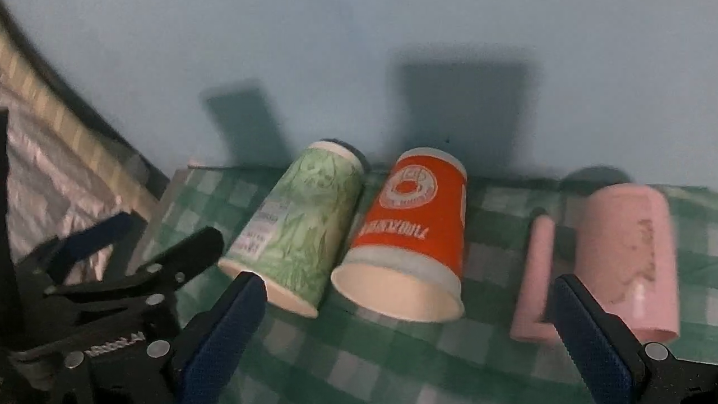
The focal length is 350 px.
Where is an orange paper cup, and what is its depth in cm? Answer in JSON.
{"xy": [399, 269], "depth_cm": 18.3}
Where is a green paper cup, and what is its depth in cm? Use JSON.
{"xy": [291, 241], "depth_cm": 22.9}
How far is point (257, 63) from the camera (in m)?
0.245
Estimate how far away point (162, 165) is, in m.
0.488
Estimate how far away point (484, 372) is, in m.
0.209
